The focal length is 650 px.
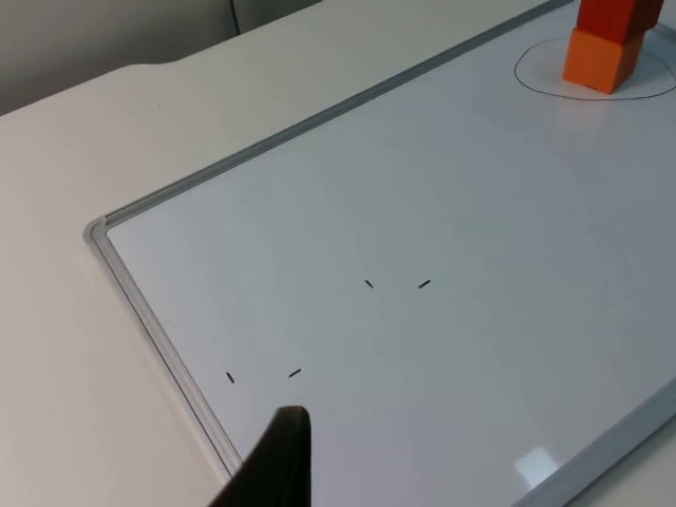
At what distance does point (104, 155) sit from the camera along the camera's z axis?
629mm

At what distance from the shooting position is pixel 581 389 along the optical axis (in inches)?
16.43

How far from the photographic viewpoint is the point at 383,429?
41.1 cm

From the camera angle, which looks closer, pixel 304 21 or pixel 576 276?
pixel 576 276

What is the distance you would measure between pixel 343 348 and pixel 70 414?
191mm

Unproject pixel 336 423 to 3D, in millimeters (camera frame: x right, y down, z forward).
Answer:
(-3, 101, 417)

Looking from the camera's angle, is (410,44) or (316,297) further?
(410,44)

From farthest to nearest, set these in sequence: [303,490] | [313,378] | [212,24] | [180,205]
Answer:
1. [212,24]
2. [180,205]
3. [313,378]
4. [303,490]

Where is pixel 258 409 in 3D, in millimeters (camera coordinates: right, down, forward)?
(-55, 95, 429)

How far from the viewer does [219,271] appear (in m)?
0.510

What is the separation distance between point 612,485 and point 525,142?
1.006 ft

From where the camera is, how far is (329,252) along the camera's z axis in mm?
511

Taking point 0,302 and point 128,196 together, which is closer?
point 0,302

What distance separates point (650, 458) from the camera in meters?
0.388

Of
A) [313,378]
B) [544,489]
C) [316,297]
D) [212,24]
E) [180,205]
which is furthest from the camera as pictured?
[212,24]

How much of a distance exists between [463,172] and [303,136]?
0.511 feet

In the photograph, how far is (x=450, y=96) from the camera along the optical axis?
629 mm

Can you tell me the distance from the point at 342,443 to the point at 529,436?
11.5cm

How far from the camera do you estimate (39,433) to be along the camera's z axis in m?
0.437

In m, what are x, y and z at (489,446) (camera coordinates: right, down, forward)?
(0.090, 0.111, 0.398)

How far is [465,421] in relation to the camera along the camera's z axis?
1.343ft

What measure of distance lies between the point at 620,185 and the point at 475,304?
0.565 feet

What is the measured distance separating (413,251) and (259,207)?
0.141 m
